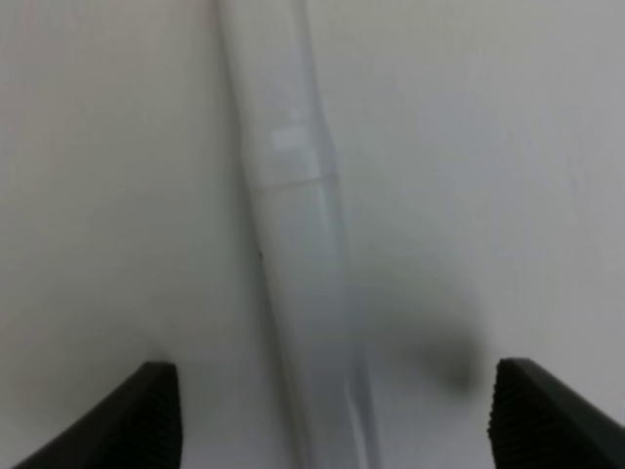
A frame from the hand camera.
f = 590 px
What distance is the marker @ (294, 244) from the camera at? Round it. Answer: 12 cm
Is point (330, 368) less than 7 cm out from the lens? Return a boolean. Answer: false
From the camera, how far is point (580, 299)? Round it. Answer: 14 cm
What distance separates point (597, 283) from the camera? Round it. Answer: 14 cm
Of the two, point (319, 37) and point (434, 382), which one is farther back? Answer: point (434, 382)
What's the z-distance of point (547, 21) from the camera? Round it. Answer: 12 cm
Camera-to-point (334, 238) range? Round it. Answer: 13 cm
